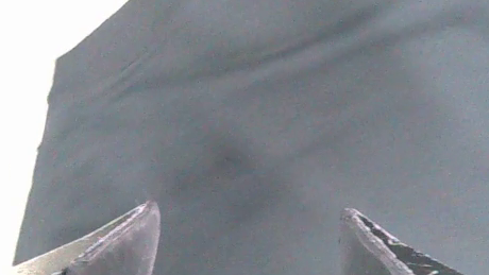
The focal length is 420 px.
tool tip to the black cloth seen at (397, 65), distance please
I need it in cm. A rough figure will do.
Roughly 19 centimetres.

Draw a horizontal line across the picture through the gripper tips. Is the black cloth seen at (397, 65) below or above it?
Above.

